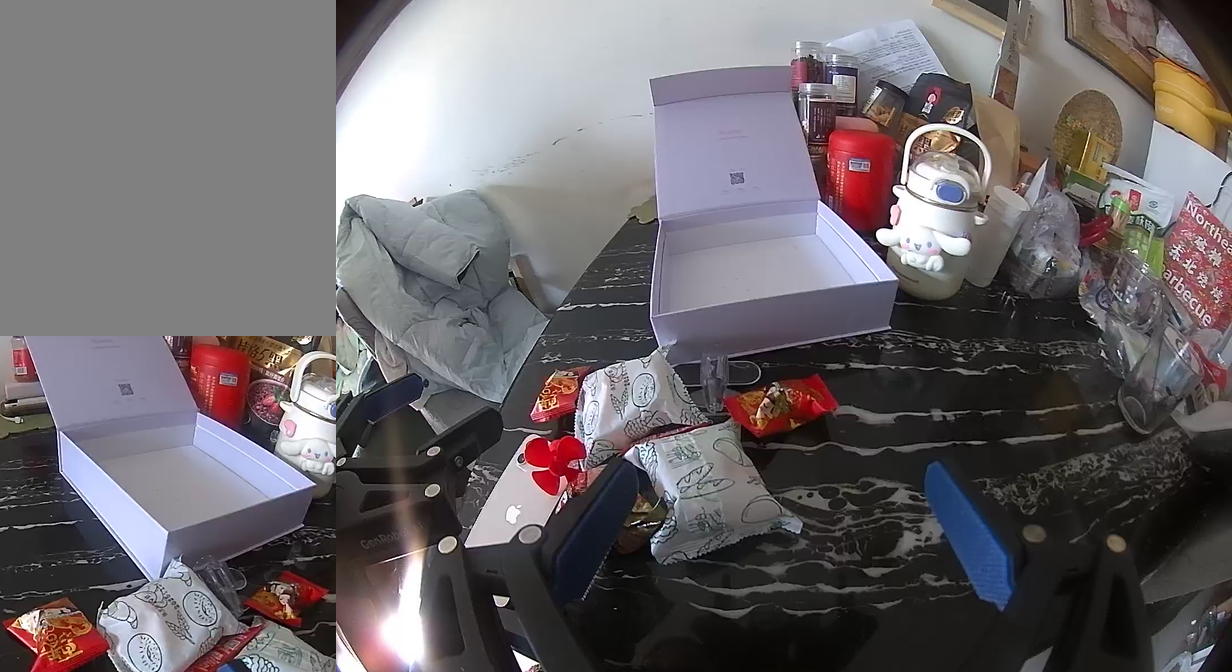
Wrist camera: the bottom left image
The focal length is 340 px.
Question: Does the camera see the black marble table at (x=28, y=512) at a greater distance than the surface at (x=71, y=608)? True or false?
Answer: True.

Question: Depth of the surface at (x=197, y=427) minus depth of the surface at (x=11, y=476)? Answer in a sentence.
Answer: The surface at (x=197, y=427) is farther from the camera than the surface at (x=11, y=476) by 0.120 metres.

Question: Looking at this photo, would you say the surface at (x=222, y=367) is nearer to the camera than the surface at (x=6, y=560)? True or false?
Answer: False.

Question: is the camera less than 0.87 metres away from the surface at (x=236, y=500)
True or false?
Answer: True.

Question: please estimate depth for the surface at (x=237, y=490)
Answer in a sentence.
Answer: The surface at (x=237, y=490) has a depth from the camera of 0.443 metres.

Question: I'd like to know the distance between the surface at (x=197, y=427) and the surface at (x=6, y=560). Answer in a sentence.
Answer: Measured in 3D, the distance from the surface at (x=197, y=427) to the surface at (x=6, y=560) is 0.352 metres.

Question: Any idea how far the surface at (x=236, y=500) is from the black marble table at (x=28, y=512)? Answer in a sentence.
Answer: The straight-line distance between the surface at (x=236, y=500) and the black marble table at (x=28, y=512) is 0.248 metres.

